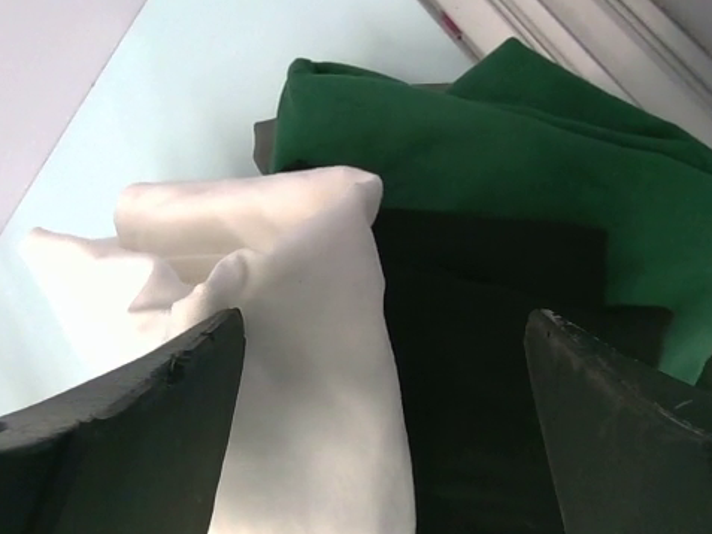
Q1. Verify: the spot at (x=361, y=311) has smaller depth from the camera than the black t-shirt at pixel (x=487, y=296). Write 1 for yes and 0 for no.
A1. 1

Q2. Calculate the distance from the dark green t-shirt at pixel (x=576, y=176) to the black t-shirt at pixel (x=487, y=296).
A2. 62 millimetres.

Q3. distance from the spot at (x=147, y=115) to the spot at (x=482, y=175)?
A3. 300 millimetres.

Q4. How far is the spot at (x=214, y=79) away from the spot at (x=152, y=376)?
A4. 334 millimetres.

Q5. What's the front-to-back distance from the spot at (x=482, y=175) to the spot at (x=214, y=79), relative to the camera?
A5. 169 millimetres.

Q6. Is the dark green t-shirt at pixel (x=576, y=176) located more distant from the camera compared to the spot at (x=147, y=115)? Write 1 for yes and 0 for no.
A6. 0

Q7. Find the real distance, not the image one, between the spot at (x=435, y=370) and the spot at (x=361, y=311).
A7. 44 millimetres.

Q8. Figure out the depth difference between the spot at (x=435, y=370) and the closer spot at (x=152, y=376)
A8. 93 millimetres.

